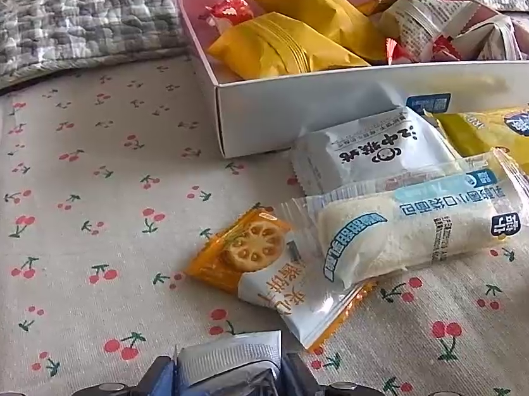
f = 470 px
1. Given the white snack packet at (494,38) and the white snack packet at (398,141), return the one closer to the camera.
That's the white snack packet at (398,141).
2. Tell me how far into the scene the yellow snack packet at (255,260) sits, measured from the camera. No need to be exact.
Maybe 20 cm.
